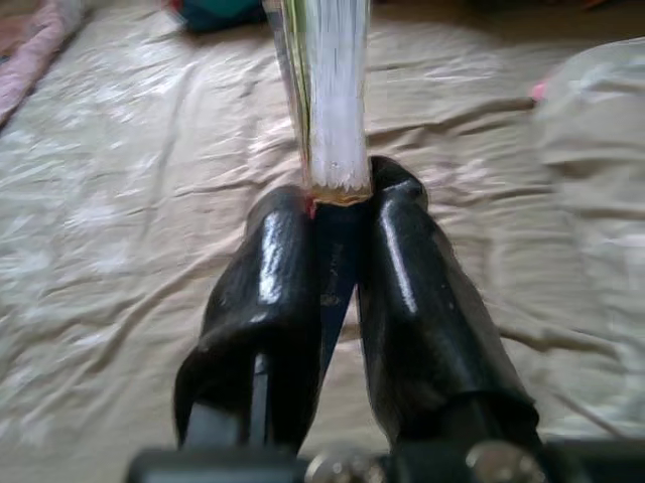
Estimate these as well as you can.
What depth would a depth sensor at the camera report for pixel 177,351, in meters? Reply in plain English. From the look of it, pixel 177,351 is 0.431 meters from the camera.
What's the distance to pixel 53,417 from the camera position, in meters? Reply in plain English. From where the picture was taken, pixel 53,417 is about 0.403 meters away.
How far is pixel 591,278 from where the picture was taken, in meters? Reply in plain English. In camera coordinates, pixel 591,278 has a depth of 0.404 meters.
